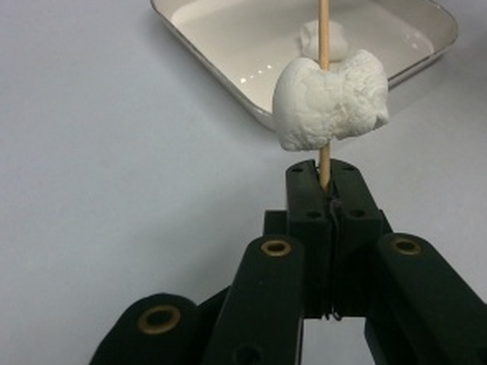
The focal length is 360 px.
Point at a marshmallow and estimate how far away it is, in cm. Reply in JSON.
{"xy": [330, 103], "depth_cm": 9.2}
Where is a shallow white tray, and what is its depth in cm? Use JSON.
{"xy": [235, 18], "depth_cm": 23.5}
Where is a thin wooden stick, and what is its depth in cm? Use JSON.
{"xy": [326, 151], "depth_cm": 10.0}
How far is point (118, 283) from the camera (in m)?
0.139
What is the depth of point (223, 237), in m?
0.152
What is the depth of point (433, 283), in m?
0.062
